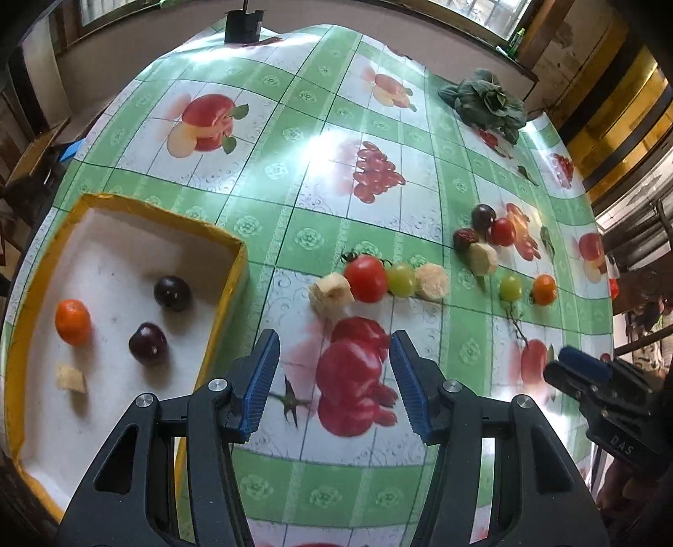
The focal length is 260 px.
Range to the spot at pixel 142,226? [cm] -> 17.5 centimeters or so.
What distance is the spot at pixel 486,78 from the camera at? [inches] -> Estimated at 13.1 inches.
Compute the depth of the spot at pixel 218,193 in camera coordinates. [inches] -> 8.2 inches, roughly.
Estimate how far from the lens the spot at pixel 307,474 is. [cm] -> Approximately 13.8 centimeters.
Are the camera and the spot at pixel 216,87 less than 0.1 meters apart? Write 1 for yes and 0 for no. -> 0
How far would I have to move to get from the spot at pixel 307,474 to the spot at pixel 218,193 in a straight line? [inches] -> About 9.4 inches, straight-line.
